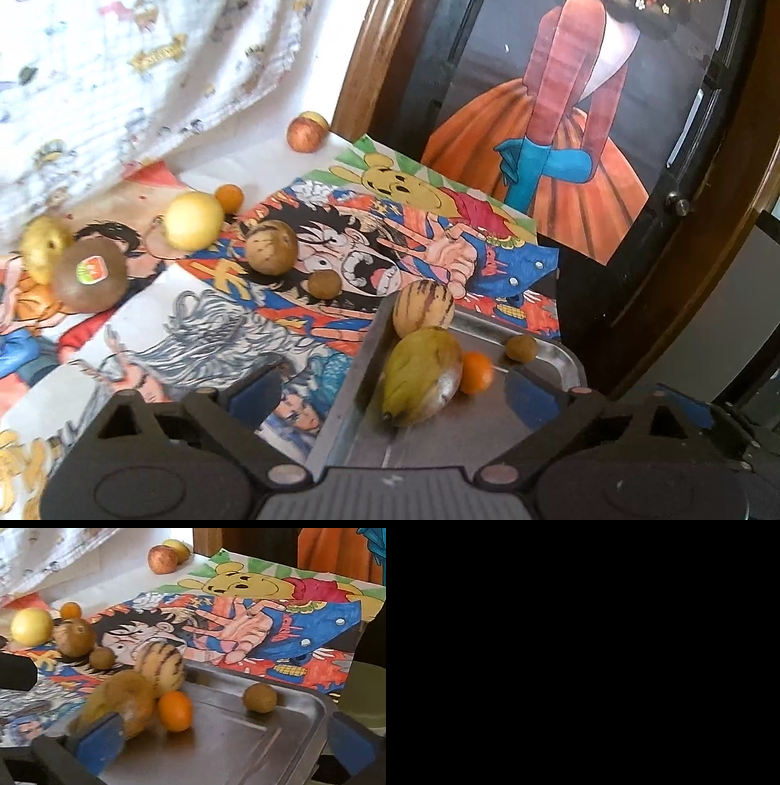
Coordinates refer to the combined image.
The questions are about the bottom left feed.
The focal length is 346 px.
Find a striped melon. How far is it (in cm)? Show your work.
Location: (161, 668)
Opposite edges: (143, 644), (180, 686)
Apparent size = √((180 - 143)² + (686 - 644)²) = 56 px
Physical size ≈ 5.1 cm
Depth = focal length · physical size / apparent size = 346 · 5.1 / 56 = 31.5 cm
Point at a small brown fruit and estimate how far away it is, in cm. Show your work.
Location: (260, 697)
Opposite edges: (243, 692), (276, 703)
Apparent size = √((276 - 243)² + (703 - 692)²) = 35 px
Physical size ≈ 2.9 cm
Depth = focal length · physical size / apparent size = 346 · 2.9 / 35 = 28.7 cm
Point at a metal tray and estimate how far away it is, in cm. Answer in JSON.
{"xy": [296, 707], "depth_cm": 28.7}
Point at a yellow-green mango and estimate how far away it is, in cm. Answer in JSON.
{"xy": [125, 700], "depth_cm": 25.6}
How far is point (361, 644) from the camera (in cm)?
88.3
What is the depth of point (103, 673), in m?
0.358
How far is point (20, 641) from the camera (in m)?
0.389
